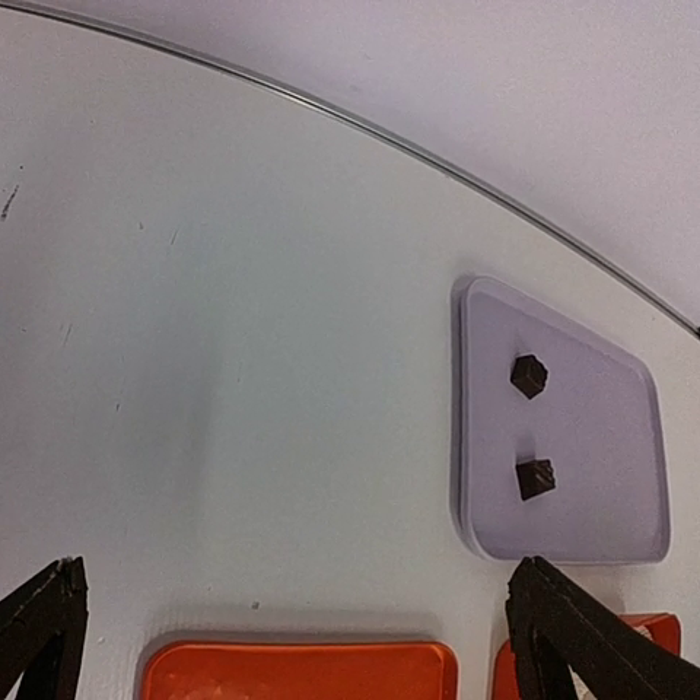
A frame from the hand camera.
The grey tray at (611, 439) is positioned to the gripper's right.
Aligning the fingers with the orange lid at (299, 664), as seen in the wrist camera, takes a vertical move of 16 cm down.
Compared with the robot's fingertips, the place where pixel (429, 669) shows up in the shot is lower.
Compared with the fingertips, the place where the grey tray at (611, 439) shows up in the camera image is higher.
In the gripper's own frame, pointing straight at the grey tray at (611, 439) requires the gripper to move down.
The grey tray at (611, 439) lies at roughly 40 cm from the camera.
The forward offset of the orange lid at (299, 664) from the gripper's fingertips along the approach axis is 7 cm.
